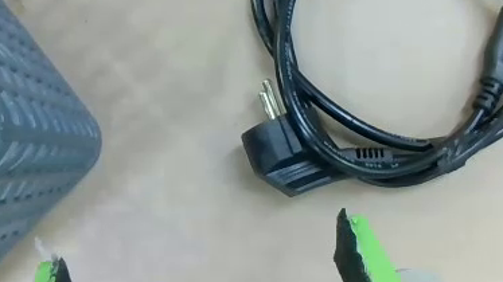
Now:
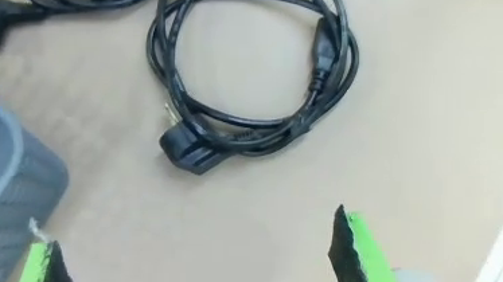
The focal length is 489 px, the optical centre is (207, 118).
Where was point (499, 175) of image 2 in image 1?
out of view
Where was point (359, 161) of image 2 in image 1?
out of view
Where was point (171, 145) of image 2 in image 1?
[260, 148]
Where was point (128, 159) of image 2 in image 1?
[191, 144]
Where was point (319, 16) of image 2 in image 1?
out of view
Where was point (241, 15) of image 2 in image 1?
out of view
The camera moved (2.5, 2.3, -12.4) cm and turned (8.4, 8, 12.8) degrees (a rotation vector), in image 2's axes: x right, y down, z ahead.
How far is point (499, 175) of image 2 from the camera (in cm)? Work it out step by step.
Match in image 1: out of view, so can't triangulate
Estimated depth ~ 35.5 cm
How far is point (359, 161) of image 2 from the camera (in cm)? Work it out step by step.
Match in image 1: out of view, so can't triangulate
Estimated depth ~ 35.9 cm
